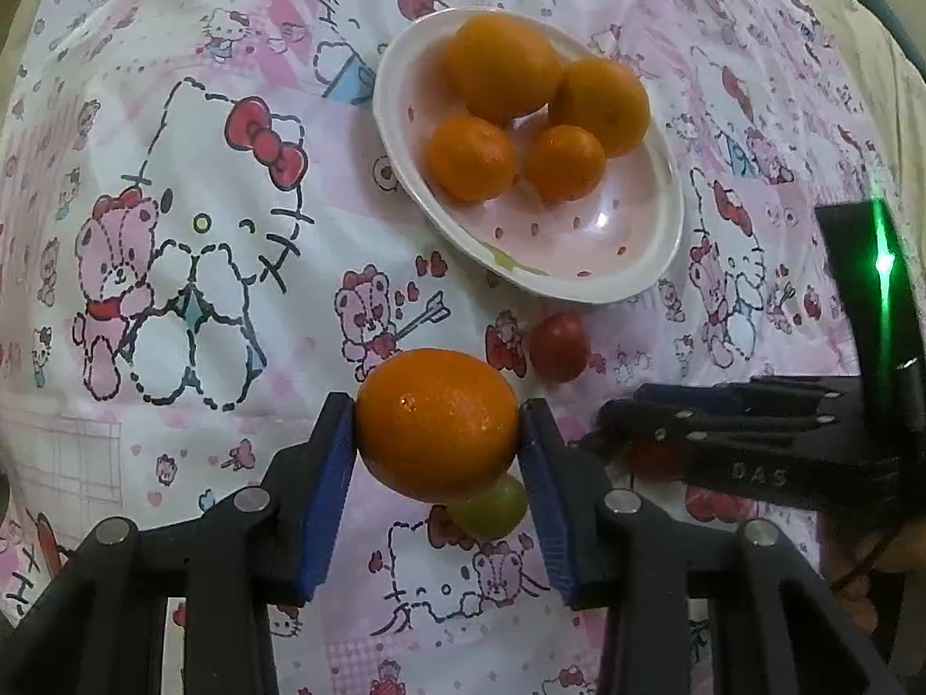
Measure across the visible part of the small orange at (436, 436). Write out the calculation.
Real size ~ 3.8 cm
Edge pixels: (436, 349), (436, 503)
Apparent size = 503 - 349 = 154 px
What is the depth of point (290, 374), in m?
0.178
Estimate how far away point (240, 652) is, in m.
0.044
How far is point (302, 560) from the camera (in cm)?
6.7
